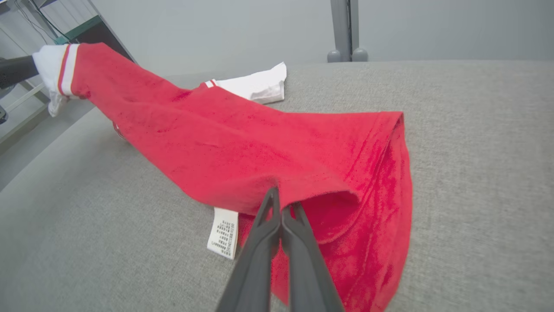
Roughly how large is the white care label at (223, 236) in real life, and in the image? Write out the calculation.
Actual size ≈ 3.0 cm
Edge pixels: (220, 255), (229, 210)
Size in the image = √((229 − 220)² + (255 − 210)²) = 46 px
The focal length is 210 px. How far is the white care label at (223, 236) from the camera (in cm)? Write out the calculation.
Depth = focal length × actual size / size in the image = 210 × 3.0 / 46 = 13.7 cm
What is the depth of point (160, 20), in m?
0.750
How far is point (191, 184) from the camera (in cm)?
16.5
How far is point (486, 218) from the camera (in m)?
0.118
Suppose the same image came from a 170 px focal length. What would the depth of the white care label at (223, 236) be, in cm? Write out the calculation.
Depth = focal length × actual size / size in the image = 170 × 3.0 / 46 = 11.1 cm
